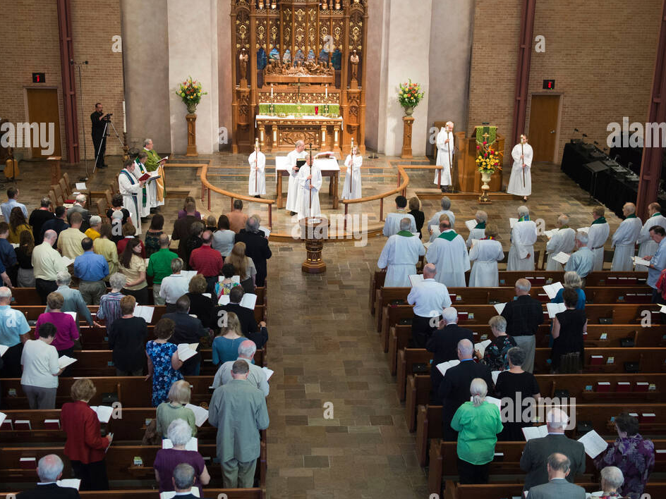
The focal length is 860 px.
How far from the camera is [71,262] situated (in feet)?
36.1

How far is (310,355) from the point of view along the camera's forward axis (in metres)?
11.6

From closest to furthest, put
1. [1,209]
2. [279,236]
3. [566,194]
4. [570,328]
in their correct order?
[570,328] → [1,209] → [279,236] → [566,194]

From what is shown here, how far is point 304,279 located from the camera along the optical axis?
14461 mm

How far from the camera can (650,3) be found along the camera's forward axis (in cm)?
2159

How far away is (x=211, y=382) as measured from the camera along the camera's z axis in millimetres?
8899

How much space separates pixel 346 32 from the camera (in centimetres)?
2219

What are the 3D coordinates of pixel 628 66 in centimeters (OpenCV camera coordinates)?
(755, -467, 2213)

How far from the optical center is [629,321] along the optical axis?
11067 millimetres

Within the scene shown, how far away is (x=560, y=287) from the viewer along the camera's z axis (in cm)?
1033

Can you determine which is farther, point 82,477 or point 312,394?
point 312,394

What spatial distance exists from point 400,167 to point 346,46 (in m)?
4.82

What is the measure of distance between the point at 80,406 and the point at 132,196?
924 cm

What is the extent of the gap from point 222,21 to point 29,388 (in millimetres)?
15575

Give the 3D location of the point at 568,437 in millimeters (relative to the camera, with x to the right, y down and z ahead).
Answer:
(2335, 1860, 8524)

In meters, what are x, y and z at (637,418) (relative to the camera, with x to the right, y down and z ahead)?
(2.95, 1.64, 8.36)

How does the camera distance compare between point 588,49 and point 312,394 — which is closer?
point 312,394

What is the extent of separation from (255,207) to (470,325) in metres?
8.28

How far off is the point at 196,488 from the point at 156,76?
55.7 ft

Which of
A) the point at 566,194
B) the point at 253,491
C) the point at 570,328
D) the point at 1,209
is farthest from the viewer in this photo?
the point at 566,194

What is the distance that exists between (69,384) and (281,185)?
426 inches

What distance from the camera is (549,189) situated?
2046 centimetres

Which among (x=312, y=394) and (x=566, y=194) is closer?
(x=312, y=394)
